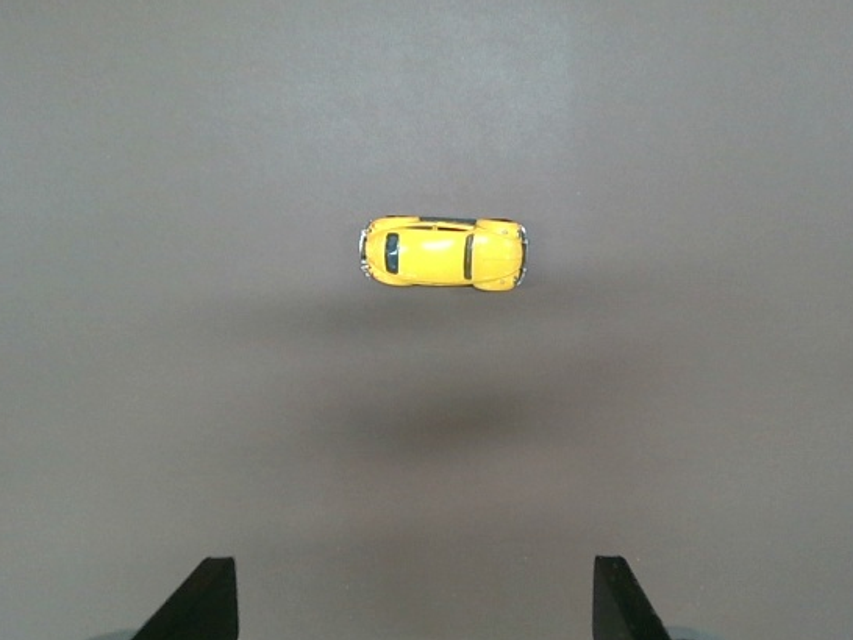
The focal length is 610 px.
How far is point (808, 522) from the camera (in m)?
0.474
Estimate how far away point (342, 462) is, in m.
0.455
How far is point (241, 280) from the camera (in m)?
0.420
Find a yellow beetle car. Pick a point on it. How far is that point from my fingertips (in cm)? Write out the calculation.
Where the fingertips would meet: at (416, 569), depth ~ 16.4 cm
Yellow beetle car: at (441, 252), depth ~ 38.1 cm
Ahead = object depth - fingertip depth = 38.1 - 16.4 = 21.7 cm
Right of the fingertips ~ 0.2 cm
Down from the fingertips ~ -11.8 cm
Distance = sqrt(ahead**2 + right**2 + down**2) = sqrt(21.7**2 + 0.2**2 + (-11.8)**2) = 24.7 cm
